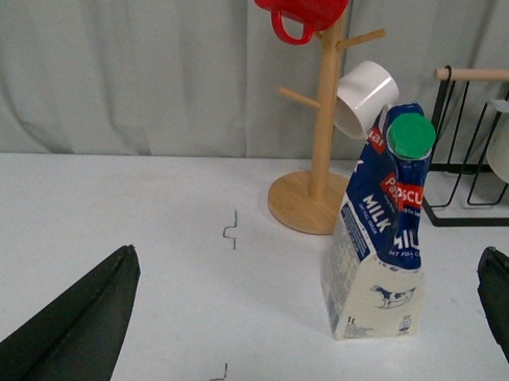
- would the green cap be more than 60 millimetres across
(Y/N)
= N
- Find the depth of the green cap. In millimetres, please. Just the number.
= 281
